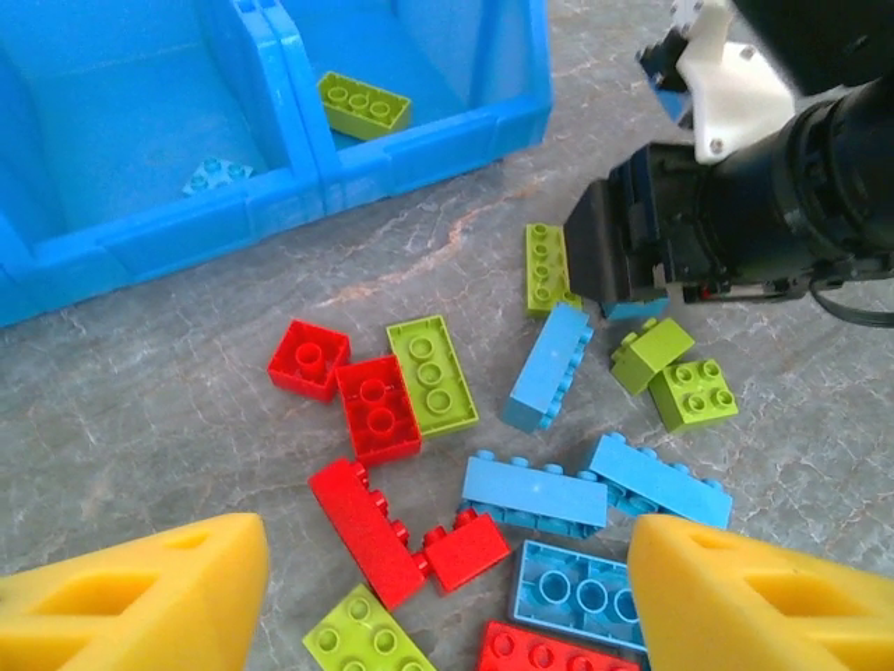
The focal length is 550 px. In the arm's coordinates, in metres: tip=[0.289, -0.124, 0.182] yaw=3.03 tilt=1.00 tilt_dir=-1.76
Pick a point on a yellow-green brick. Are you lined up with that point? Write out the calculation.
Yellow-green brick: pixel (363, 105)
Where the gripper would land if it went straight down: (410, 619)
Gap right in the picture ≈ -0.040 m
Gap up in the picture ≈ 0.305 m
Picture right, in the arm's axes = (cos(yaw), sin(yaw)) = (cos(3.03), sin(3.03)) = (-0.994, 0.111)
Picture up, in the arm's axes = (-sin(yaw), cos(yaw)) = (-0.111, -0.994)
Move = gap right × picture right + gap up × picture up = -0.040 × (-0.994, 0.111) + 0.305 × (-0.111, -0.994) = (0.006, -0.308) m
New position = tip + move = (0.289, -0.124) + (0.006, -0.308) = (0.295, -0.432) m
Length of the move = √(0.006² + (-0.308)²) = 0.308 m
Lined up (within 0.02 m)? 0.308 ≥ 0.02, so no
